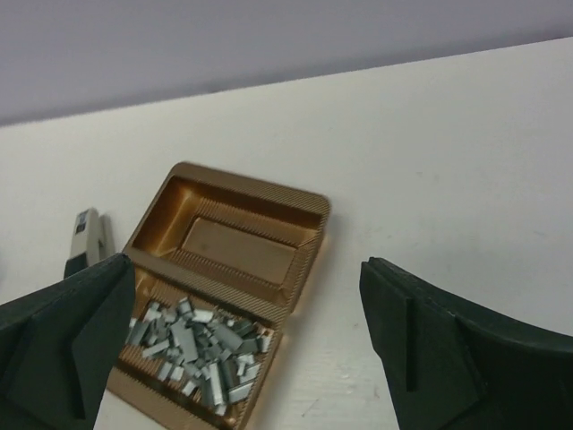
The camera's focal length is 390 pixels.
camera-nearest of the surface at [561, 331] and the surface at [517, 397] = The surface at [517, 397].
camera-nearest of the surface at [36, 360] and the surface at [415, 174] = The surface at [36, 360].
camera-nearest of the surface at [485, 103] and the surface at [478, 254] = The surface at [478, 254].
